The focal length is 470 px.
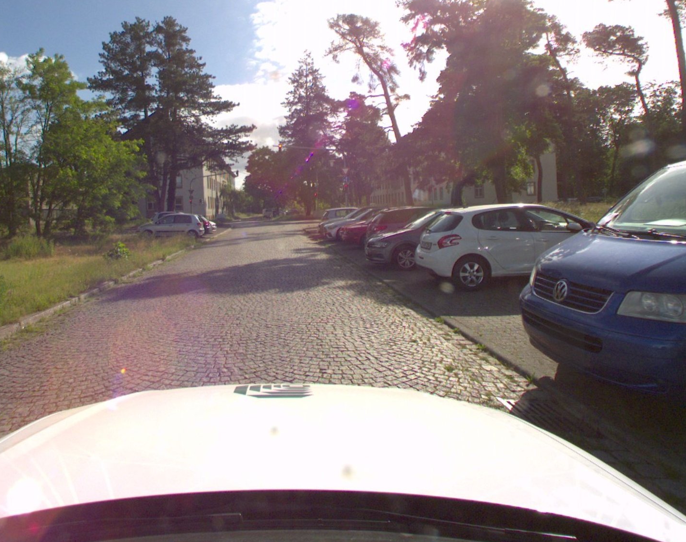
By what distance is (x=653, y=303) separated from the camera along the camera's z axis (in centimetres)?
359

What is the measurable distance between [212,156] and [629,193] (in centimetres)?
4258

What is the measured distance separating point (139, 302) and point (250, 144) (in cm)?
3744

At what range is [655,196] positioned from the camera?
4650mm

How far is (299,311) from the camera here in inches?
274

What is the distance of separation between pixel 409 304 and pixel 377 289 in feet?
4.70

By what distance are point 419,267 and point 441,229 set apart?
3.21ft

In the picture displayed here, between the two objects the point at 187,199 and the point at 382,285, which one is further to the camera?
the point at 187,199

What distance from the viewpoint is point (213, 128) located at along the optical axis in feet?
156

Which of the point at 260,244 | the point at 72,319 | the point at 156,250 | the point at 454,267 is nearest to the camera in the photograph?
the point at 72,319

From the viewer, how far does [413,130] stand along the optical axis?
2764cm

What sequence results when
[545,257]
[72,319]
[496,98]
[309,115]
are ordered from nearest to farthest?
[545,257] < [72,319] < [496,98] < [309,115]

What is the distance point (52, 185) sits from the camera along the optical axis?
2299cm

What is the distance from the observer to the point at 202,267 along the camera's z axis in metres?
12.5

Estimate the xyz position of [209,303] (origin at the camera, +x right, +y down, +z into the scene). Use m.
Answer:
(-2.24, 0.53, 7.56)

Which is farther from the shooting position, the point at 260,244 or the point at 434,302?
the point at 260,244

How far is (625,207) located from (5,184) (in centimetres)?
2482

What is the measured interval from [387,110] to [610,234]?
40958 millimetres

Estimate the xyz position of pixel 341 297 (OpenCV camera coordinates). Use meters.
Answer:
(-0.10, 0.42, 8.14)

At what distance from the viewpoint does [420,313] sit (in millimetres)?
7350

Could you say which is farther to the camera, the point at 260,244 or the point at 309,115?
the point at 309,115

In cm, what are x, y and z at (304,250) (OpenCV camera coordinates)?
(-155, -76, 1729)

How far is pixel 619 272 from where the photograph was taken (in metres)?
3.70
